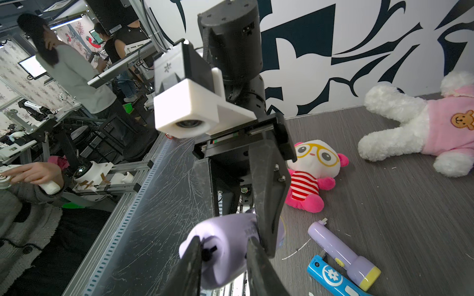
fingertip distance (the teddy bear at (x=316, y=167)): 38 cm
